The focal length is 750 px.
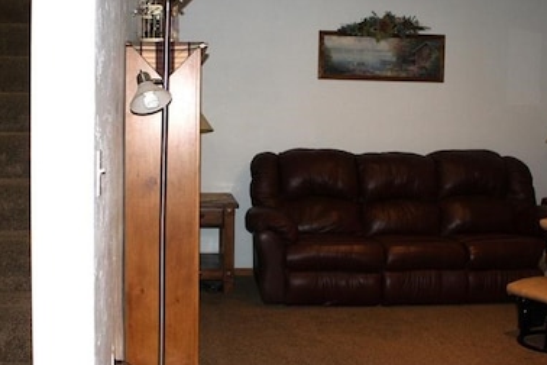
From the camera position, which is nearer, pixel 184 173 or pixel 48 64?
pixel 48 64

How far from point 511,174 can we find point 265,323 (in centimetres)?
248

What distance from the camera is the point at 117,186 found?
2929mm

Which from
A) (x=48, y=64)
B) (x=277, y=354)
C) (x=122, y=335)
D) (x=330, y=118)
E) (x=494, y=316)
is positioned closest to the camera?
(x=48, y=64)

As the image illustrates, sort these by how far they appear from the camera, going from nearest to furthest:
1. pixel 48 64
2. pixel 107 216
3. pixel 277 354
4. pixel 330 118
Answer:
pixel 48 64
pixel 107 216
pixel 277 354
pixel 330 118

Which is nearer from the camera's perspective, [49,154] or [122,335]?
[49,154]

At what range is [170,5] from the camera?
2973mm

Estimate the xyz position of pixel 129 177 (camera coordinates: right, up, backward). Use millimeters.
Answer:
(-625, 22, -3224)

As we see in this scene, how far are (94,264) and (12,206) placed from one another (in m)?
1.26

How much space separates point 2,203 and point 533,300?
9.31 feet

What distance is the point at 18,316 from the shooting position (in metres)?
2.68

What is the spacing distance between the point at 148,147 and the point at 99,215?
1.06 metres

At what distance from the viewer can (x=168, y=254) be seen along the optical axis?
326 cm

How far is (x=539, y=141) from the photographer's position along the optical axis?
6354 mm

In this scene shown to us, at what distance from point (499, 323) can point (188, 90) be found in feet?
8.64

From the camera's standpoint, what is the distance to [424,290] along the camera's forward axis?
16.7 ft

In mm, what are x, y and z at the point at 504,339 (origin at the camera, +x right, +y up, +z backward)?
(1314, -895, -4359)

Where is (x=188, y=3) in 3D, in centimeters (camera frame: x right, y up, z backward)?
(-66, 139, -580)

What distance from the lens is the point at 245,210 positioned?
6.01 m

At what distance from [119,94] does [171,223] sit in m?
0.62

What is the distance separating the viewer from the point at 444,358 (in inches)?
157

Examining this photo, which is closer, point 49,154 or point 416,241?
point 49,154

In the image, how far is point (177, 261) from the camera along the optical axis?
3265mm
